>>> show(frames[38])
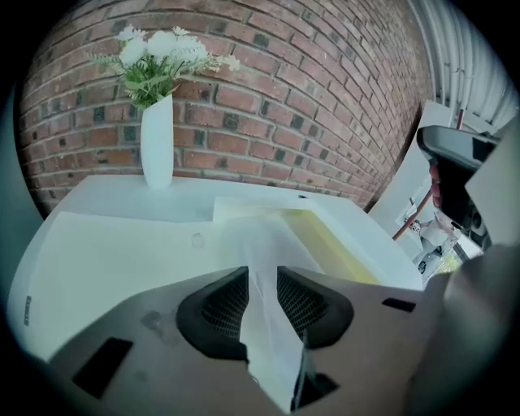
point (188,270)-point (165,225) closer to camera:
point (188,270)
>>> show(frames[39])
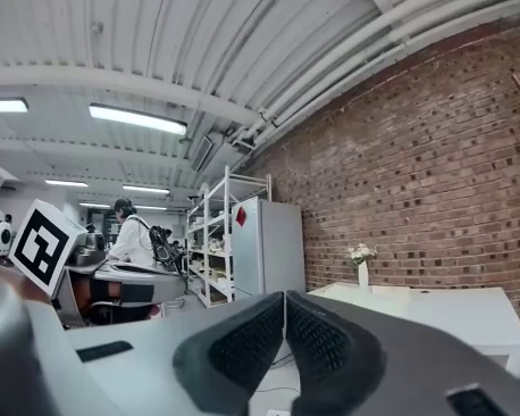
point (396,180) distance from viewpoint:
97 centimeters
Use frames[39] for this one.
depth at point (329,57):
100 centimeters
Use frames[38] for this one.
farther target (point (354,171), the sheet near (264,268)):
point (354,171)
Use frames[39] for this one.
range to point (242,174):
311 centimeters
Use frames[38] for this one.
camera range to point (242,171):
37 centimeters
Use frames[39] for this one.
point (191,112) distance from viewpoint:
211 centimeters
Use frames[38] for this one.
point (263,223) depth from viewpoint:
25 centimeters
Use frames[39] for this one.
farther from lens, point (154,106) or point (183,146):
point (183,146)
